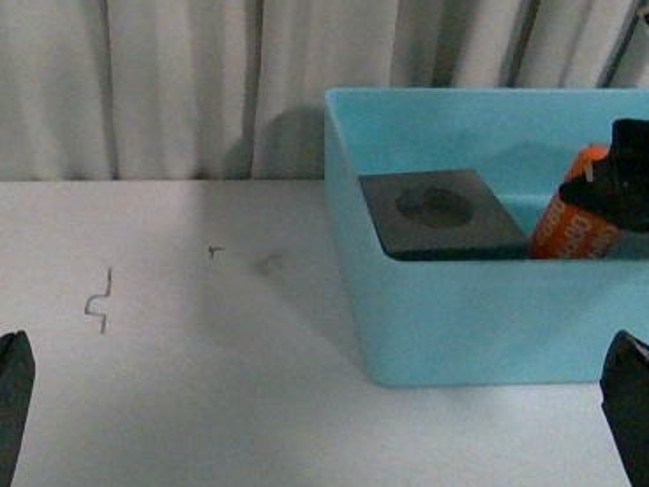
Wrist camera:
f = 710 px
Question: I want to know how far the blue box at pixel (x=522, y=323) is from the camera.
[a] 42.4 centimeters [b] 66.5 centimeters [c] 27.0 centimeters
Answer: a

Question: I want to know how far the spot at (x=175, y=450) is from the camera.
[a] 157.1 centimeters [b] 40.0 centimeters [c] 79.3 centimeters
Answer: b

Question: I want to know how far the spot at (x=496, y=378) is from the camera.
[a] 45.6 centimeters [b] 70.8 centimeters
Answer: a

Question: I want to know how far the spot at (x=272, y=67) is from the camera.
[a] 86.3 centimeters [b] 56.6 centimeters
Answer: b

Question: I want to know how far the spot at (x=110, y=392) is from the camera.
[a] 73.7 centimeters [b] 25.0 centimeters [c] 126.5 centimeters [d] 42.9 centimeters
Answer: d

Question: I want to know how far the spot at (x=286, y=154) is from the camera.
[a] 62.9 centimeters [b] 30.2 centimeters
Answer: a

